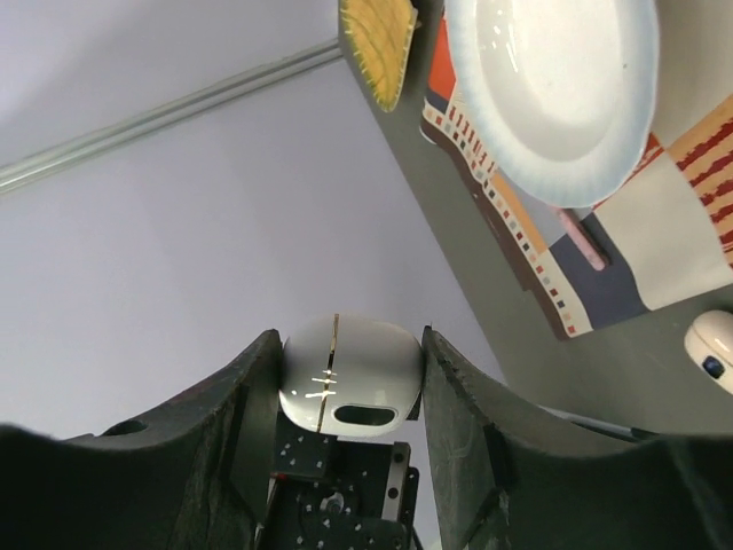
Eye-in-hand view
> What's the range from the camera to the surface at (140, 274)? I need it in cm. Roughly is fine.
80cm.
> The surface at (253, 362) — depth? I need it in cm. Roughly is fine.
11cm.
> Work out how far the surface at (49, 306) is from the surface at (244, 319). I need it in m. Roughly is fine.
roughly 0.34m
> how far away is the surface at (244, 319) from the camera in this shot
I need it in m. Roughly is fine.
Looks like 0.79m.
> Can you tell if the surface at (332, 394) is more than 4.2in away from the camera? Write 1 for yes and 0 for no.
1
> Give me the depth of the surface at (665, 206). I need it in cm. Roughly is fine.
About 28cm from the camera.
